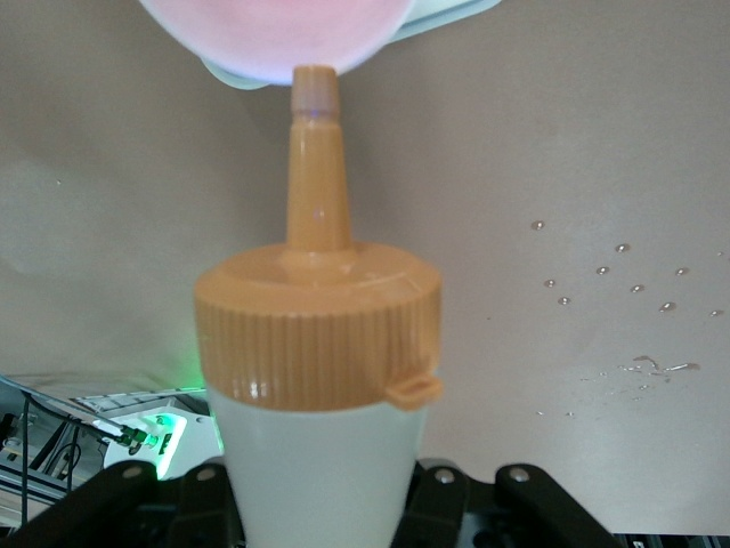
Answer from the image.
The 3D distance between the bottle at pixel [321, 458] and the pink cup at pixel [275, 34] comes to 12.2 cm.
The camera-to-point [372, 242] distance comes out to 33.8 cm.
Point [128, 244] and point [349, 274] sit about 23.9 cm from each other.
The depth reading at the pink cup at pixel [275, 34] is 13.3 cm.
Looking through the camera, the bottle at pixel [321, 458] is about 6.9 cm away.
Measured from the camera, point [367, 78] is 24.3 cm away.
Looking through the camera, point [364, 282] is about 23.1 cm away.
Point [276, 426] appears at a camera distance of 6.8 cm.
